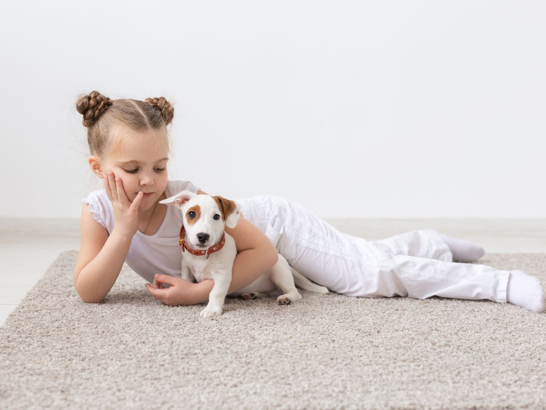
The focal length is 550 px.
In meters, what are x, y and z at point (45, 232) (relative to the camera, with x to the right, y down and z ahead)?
(-1.06, 0.13, 2.55)

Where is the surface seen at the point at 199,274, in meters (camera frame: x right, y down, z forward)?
(-0.18, 0.17, 1.32)

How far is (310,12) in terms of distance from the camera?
8.15ft

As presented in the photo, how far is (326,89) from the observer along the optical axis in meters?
2.54

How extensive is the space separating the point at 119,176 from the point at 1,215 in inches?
62.9

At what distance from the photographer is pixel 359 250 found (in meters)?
1.53

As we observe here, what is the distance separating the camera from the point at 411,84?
2.56m

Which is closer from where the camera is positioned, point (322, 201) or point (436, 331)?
point (436, 331)

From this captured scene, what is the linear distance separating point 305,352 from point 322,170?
1634mm

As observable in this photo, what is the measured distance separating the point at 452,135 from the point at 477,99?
8.0 inches

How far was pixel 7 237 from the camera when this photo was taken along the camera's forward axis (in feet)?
8.25

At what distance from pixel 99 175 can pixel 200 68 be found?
4.28ft

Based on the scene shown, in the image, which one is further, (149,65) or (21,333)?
(149,65)

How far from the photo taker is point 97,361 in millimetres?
975

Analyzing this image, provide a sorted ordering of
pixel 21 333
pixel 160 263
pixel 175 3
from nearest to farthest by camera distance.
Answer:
pixel 21 333, pixel 160 263, pixel 175 3

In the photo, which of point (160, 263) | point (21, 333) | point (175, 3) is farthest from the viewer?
point (175, 3)

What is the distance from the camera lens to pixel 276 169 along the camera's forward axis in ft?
8.48

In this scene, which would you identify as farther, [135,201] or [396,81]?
[396,81]

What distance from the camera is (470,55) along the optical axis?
256 centimetres

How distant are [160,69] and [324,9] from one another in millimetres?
788

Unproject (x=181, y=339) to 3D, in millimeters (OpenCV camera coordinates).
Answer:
(-180, 265, 1086)

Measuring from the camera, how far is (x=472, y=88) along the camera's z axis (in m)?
2.57

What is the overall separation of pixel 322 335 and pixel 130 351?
38 centimetres
